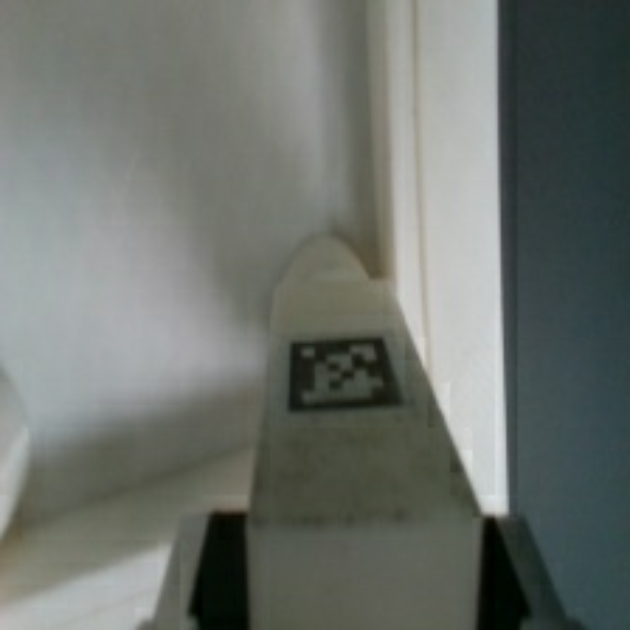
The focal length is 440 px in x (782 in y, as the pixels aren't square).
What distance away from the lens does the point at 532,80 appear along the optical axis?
0.142 meters

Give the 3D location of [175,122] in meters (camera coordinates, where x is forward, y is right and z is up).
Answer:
(0.130, -0.042, 0.031)

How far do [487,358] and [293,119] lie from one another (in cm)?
6.8

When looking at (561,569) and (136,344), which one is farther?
(561,569)

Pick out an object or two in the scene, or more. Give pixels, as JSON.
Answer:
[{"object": "leg", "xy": [344, 423]}]

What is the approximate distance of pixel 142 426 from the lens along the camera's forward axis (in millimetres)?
143

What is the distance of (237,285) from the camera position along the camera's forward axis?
0.456 ft

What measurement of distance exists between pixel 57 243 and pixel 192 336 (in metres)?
0.042

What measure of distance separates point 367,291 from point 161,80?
0.069 metres

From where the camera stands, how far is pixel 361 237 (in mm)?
140

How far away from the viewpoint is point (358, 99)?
13.4 cm

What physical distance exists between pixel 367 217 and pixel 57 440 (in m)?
0.105

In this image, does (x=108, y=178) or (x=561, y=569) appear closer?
(x=108, y=178)

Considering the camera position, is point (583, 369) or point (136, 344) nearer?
point (136, 344)

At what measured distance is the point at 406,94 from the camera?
0.110m

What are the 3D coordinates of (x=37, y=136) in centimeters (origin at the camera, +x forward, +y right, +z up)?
(12.7, -8.1, 2.8)

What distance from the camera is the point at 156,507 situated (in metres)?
0.135

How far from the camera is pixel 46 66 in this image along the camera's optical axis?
4.91 inches
